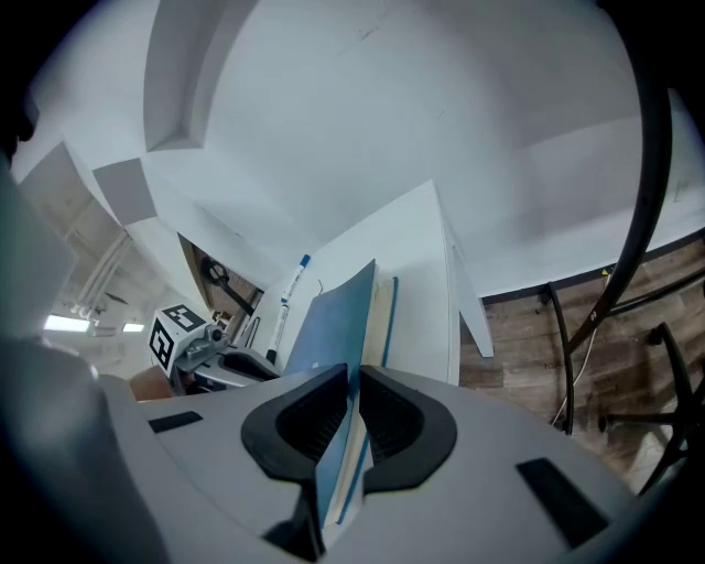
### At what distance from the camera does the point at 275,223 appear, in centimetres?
Depth: 56.6 centimetres.

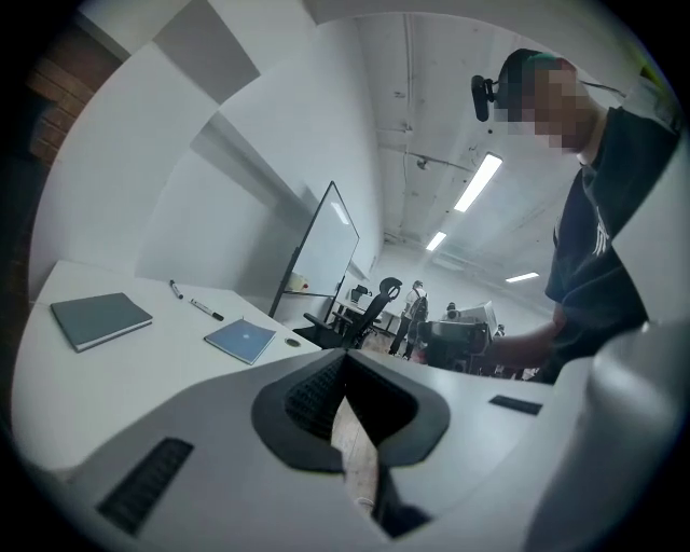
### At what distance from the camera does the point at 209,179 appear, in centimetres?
Depth: 62.0 centimetres.

